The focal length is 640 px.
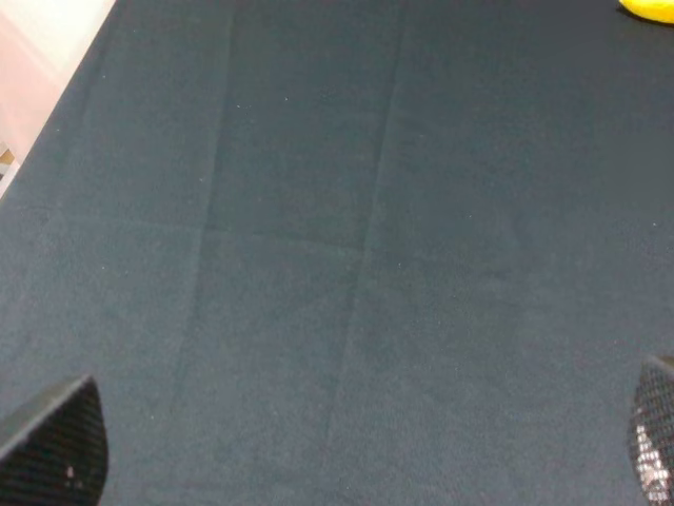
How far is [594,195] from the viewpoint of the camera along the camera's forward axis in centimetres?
42.8

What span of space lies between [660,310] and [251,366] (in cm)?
24.5

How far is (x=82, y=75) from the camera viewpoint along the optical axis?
1.530ft

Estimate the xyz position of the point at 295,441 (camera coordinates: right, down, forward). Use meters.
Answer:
(-0.021, 0.101, 0.341)

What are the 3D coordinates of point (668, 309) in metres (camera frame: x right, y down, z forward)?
(0.199, 0.036, 0.388)

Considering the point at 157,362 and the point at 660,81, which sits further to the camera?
the point at 660,81

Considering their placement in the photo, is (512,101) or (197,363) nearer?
(197,363)

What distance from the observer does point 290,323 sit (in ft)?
1.226

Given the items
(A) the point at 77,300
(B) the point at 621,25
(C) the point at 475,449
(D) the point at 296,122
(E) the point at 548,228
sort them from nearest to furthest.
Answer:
(C) the point at 475,449 → (A) the point at 77,300 → (E) the point at 548,228 → (D) the point at 296,122 → (B) the point at 621,25

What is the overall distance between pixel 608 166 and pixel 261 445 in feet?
0.967

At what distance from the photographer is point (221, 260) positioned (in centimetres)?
39.3

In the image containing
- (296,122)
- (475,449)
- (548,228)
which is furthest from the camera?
(296,122)

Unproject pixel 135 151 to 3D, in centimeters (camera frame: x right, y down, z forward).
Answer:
(-13.5, -6.6, 43.3)

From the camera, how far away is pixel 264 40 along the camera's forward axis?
49.0 centimetres

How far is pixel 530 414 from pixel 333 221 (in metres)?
0.163

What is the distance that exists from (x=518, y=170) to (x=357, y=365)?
180mm

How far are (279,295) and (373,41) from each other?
22.6cm

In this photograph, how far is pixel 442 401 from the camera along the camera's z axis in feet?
1.161

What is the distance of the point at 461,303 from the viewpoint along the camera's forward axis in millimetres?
384

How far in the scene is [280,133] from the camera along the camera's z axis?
44.5 centimetres

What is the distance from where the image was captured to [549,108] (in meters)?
0.466

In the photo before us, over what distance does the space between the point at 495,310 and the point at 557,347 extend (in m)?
0.040

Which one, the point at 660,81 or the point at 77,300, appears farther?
the point at 660,81
